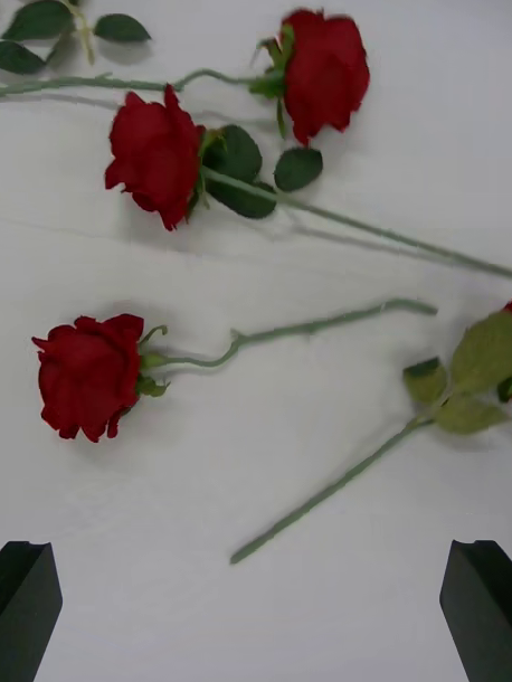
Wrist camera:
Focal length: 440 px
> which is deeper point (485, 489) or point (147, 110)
Point (485, 489)
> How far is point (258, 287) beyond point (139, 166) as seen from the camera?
57 millimetres
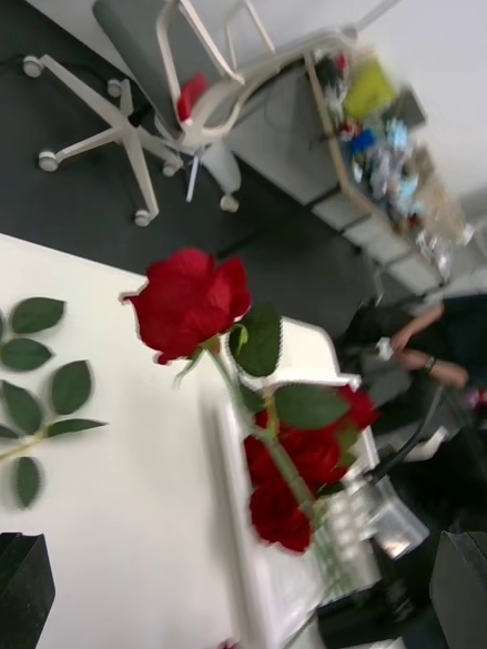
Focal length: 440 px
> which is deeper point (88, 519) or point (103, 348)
Point (103, 348)
